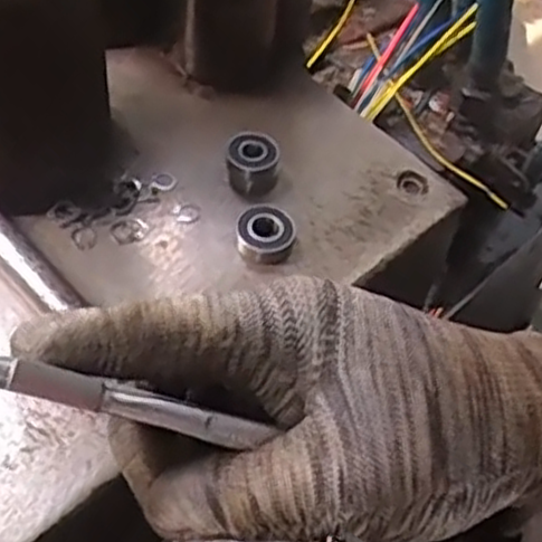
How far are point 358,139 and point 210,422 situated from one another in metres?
0.323

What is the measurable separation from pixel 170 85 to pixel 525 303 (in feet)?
1.807

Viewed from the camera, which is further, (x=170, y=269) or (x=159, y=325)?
(x=170, y=269)

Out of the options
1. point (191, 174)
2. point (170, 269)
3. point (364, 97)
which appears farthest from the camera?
point (364, 97)

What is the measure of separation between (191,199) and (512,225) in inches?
14.19

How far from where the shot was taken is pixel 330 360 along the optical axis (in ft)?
0.788

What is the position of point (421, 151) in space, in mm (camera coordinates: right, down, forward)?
(117, -93, 648)

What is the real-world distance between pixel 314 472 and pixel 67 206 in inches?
11.15

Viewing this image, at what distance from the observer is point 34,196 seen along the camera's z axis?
46.1 centimetres

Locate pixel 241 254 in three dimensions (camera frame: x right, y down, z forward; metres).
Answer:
(-0.016, -0.009, 0.461)

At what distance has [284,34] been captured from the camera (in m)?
0.541

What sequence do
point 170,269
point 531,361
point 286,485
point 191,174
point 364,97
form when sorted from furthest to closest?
1. point 364,97
2. point 191,174
3. point 170,269
4. point 531,361
5. point 286,485

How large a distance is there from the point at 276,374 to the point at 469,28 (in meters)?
0.462

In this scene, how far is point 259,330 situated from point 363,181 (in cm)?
28.0

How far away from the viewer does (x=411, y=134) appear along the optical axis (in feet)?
2.151

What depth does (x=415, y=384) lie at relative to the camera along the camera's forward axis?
237mm

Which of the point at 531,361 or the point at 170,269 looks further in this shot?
the point at 170,269

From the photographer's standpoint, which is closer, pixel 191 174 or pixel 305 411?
pixel 305 411

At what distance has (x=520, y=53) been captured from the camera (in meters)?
1.305

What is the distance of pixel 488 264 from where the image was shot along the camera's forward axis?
0.721 metres

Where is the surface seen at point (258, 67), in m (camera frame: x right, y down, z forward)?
(-0.008, -0.132, 0.538)

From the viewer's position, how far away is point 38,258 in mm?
429

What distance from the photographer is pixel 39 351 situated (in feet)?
0.764
